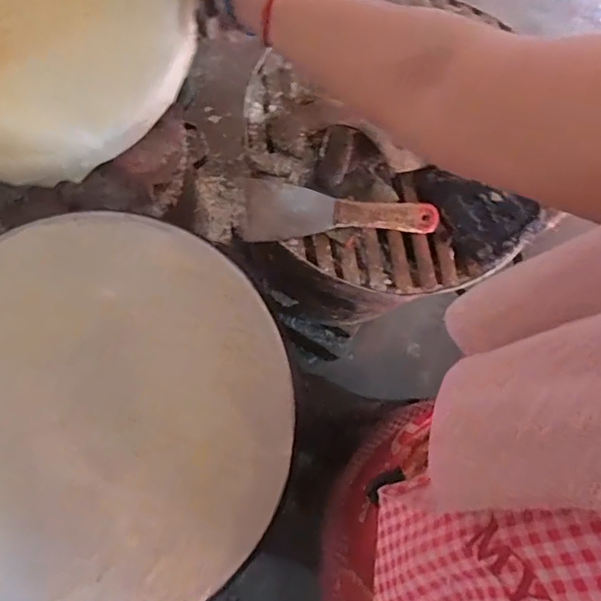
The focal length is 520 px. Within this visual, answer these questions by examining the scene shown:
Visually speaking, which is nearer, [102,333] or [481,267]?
[102,333]

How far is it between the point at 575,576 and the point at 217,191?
1.309m

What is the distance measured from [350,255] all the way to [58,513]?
0.404m

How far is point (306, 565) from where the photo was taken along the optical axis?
4.173 feet

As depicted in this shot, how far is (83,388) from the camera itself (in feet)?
1.513

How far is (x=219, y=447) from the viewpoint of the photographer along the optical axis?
47.9 cm

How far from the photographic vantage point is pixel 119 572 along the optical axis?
455 mm

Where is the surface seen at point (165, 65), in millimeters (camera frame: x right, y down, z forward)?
(-152, -265, 560)

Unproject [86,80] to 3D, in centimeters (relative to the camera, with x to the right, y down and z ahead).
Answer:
(-23.1, -23.8, 52.9)

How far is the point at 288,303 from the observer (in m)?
0.955

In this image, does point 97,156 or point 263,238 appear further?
point 263,238

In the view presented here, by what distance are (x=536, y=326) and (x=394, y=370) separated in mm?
1221

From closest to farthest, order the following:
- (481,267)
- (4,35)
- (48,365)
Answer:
(48,365)
(4,35)
(481,267)

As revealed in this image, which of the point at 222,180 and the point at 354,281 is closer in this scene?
the point at 354,281

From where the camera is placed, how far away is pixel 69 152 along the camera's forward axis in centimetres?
51.1

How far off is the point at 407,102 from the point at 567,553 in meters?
0.283

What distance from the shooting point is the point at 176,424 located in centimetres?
47.4

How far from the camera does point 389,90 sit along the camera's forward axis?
0.381m

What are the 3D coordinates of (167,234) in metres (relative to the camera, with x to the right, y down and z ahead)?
(-0.135, -0.067, 0.513)

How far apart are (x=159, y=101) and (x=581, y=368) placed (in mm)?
506

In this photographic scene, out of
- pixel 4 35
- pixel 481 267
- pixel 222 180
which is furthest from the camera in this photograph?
pixel 222 180

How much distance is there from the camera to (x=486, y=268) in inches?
24.84

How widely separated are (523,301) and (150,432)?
13.34 inches
